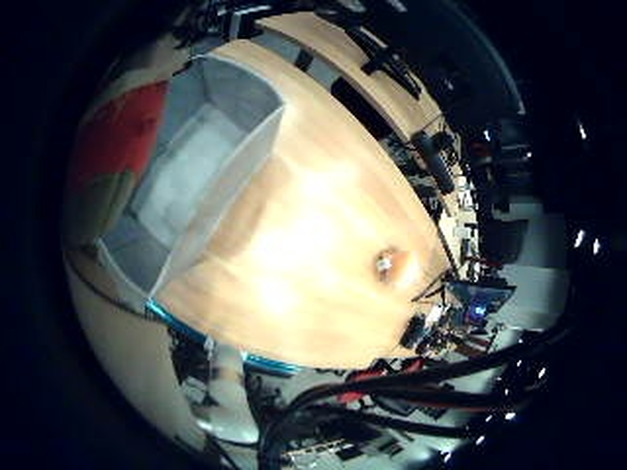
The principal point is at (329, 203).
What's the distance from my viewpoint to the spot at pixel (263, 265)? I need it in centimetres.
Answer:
Approx. 30.4 centimetres.
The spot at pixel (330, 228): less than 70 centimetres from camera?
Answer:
Yep.
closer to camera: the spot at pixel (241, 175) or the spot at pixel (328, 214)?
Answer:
The spot at pixel (241, 175).
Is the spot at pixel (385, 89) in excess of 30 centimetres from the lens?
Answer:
Yep.
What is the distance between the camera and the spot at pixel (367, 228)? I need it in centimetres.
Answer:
Approx. 43.1 centimetres.
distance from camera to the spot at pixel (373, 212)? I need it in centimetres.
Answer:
Approx. 44.2 centimetres.
